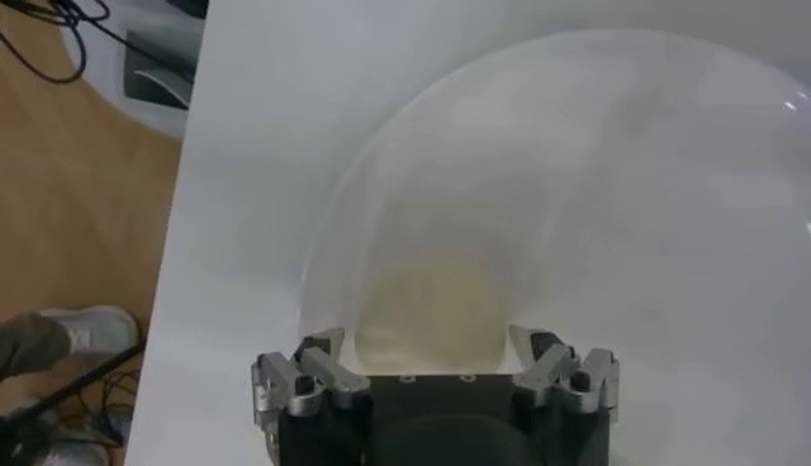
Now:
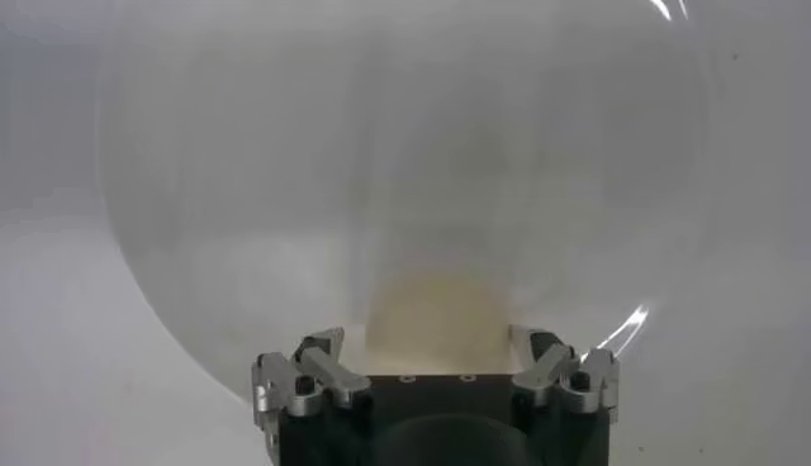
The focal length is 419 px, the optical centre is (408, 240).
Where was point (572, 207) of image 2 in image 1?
[736, 431]
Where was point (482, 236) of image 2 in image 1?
[631, 432]
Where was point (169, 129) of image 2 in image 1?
[367, 264]
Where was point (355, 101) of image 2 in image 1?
[541, 277]
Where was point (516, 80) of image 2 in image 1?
[706, 293]
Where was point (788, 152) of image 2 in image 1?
out of view
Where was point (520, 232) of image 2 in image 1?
[671, 439]
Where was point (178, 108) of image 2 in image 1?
[380, 247]
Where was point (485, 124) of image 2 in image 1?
[663, 327]
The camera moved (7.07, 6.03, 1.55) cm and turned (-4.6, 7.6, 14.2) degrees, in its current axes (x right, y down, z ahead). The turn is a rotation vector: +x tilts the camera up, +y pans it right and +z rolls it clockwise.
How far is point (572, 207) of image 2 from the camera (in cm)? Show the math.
In image 1: (736, 431)
Lens distortion: small
Without the rotation = (736, 431) rotated by (4.6, -7.6, -14.2) degrees = (676, 308)
Parallax in x = 676 - 572 = 104 px
Pixels from centre = 676 - 408 = 268 px
Depth = (focal length * move right - pixels from centre * move ahead) / parallax = (419 * 7.07 - 268 * 1.55) / 104 = (2962.33 - 415.4) / 104 = 2546.93 / 104 = 24.5 cm
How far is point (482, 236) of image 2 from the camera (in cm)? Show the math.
In image 1: (631, 432)
Lens distortion: small
Without the rotation = (631, 432) rotated by (4.6, -7.6, -14.2) degrees = (592, 334)
Parallax in x = 592 - 482 = 110 px
Pixels from centre = 592 - 408 = 184 px
Depth = (focal length * move right - pixels from centre * move ahead) / parallax = (419 * 7.07 - 184 * 1.55) / 110 = (2962.33 - 285.2) / 110 = 2677.13 / 110 = 24.3 cm
